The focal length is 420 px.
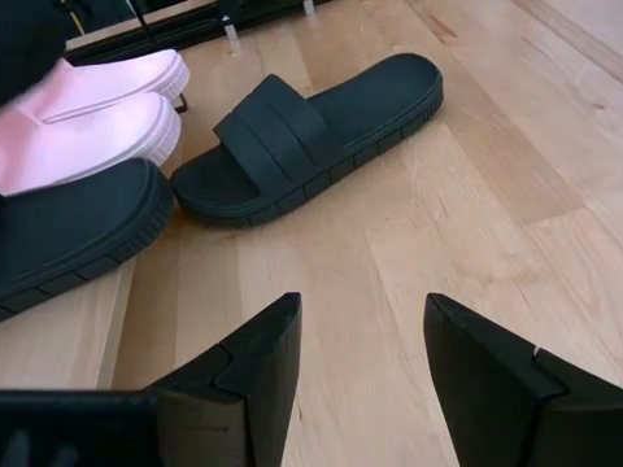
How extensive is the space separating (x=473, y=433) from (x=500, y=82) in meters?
0.366

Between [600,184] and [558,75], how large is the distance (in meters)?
0.133

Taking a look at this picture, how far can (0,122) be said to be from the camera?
33.6 cm

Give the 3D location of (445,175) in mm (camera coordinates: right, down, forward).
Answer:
(102, -44, 315)

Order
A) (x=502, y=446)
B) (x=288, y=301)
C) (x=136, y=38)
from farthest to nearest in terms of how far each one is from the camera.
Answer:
(x=136, y=38) → (x=288, y=301) → (x=502, y=446)

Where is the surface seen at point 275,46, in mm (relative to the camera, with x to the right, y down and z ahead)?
(-43, -229, 515)

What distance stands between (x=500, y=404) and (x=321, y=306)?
0.673 feet

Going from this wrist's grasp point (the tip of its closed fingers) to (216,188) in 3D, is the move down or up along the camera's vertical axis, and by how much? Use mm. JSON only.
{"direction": "up", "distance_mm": 55}

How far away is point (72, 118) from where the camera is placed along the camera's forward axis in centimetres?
36.0

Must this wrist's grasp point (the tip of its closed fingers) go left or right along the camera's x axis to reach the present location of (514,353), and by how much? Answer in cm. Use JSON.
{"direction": "right", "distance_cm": 2.0}

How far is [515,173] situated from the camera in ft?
0.983

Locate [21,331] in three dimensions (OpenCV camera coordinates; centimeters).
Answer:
(-17.6, 6.0, 25.8)

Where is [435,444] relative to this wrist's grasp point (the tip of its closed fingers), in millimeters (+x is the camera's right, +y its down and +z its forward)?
(47, 84, 95)

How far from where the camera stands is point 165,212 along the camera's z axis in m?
0.272

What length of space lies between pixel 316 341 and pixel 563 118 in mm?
259

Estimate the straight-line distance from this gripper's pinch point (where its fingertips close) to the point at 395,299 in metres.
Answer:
0.157

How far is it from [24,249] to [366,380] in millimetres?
224

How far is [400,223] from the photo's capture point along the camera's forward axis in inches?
11.66

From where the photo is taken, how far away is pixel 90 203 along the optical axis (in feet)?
0.912

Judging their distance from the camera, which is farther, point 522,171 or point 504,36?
point 504,36

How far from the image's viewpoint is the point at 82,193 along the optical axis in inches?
11.33

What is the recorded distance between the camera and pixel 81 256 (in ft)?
0.828

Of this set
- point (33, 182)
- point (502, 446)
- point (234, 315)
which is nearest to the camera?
point (502, 446)

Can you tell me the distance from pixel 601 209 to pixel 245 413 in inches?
11.30

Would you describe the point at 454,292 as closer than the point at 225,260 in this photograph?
Yes

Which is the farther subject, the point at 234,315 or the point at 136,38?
the point at 136,38

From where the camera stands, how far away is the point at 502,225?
0.899 feet
